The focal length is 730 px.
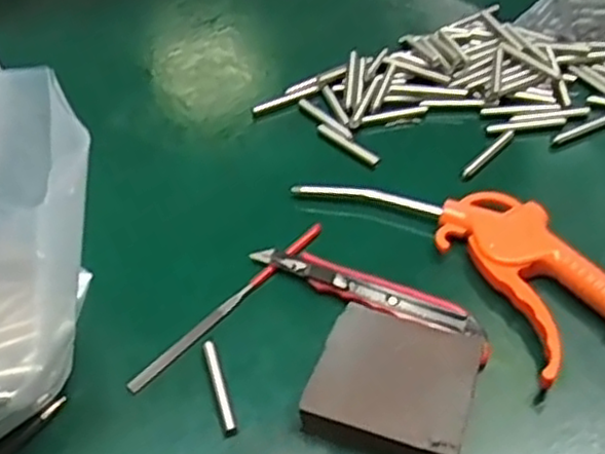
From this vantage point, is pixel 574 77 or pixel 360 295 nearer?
pixel 360 295

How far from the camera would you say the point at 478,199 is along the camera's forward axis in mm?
484

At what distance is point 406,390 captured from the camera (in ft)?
1.24

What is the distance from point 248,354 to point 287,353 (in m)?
0.02

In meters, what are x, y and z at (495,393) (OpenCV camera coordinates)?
(0.107, 0.092, 0.409)

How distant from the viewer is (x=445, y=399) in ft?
1.23

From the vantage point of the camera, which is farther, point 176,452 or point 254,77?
point 254,77

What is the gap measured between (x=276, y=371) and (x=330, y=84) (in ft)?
0.88

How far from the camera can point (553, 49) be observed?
1.927ft

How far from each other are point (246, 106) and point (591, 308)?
30.3 centimetres

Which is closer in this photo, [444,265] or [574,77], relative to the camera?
[444,265]

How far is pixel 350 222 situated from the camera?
0.50 metres

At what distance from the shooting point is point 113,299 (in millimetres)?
444

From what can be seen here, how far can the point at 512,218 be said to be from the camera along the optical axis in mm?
464

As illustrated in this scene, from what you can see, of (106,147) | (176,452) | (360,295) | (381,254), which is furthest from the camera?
(106,147)

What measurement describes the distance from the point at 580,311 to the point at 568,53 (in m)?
0.24

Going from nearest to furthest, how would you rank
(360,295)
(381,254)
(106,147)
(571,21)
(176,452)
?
(176,452)
(360,295)
(381,254)
(106,147)
(571,21)

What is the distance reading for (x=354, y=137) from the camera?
1.802 feet

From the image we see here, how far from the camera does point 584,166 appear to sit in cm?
62.8

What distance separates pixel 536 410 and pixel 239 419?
0.16 meters

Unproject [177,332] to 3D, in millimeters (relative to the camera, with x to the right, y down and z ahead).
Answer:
(-75, 63, 432)

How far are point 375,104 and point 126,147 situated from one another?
19.2 centimetres

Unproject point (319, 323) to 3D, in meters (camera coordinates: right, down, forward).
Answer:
(0.010, 0.057, 0.433)
